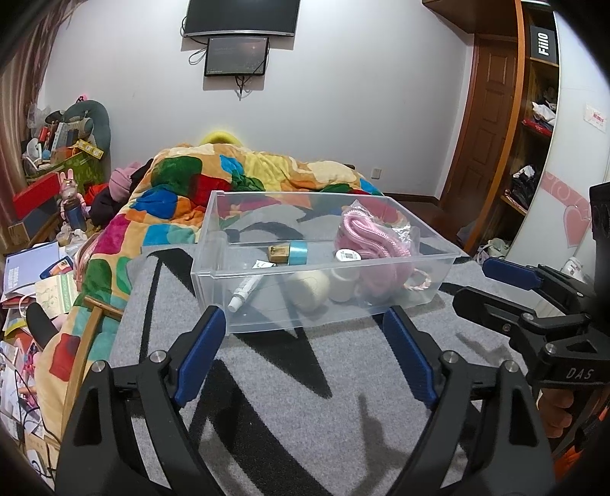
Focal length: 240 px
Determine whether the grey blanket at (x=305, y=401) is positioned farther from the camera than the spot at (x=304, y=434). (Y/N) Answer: Y
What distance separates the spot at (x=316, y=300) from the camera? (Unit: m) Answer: 0.187 m
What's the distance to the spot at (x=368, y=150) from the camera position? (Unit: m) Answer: 1.815 m
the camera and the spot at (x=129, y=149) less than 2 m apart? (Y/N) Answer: Y
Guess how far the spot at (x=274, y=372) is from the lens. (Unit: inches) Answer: 6.5 in
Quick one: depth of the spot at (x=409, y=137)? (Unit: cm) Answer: 181.1 cm
